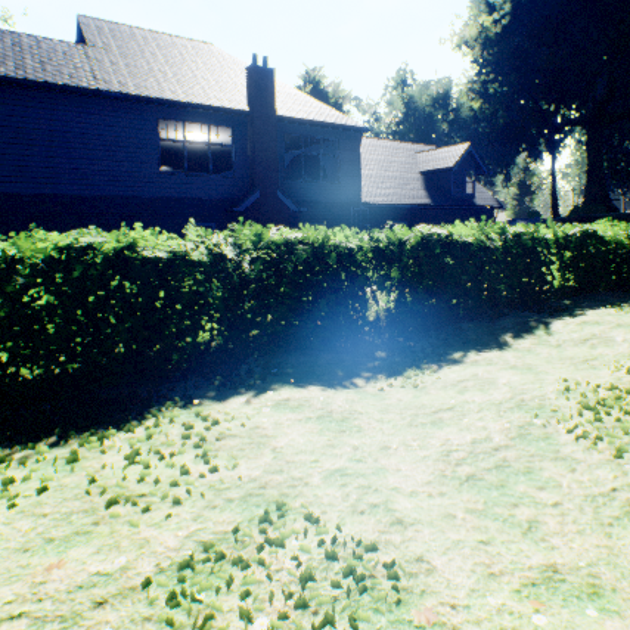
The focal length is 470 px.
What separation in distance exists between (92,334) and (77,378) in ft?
3.86

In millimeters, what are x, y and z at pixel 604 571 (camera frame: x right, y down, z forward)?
(2106, 1836, 3476)

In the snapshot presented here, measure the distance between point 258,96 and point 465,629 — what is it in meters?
18.4

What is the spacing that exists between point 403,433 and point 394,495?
59.7 inches

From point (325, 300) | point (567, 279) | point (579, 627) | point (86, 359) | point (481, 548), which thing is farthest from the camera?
point (567, 279)

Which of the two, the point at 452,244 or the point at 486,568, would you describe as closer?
the point at 486,568

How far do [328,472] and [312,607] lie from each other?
64.2 inches

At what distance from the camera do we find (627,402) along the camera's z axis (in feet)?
20.2

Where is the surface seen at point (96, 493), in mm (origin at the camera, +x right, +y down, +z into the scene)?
(-1943, 1573, 4732)

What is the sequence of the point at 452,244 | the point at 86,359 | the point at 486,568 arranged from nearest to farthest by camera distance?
the point at 486,568 → the point at 86,359 → the point at 452,244

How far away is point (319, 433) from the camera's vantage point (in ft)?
18.9

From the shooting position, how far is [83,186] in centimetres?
1596

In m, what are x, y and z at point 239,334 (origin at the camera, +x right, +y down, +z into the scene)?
(-1.35, 0.30, 9.03)

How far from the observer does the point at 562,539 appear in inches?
153

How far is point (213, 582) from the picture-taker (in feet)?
11.5

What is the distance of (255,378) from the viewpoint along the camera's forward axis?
25.1 ft

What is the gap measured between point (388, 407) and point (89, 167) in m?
14.0

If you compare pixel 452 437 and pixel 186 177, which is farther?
pixel 186 177

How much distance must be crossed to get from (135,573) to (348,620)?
156 cm

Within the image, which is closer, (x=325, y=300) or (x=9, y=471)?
(x=9, y=471)

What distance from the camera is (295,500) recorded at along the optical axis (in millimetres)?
4300

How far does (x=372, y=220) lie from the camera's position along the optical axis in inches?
876

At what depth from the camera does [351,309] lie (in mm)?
10275
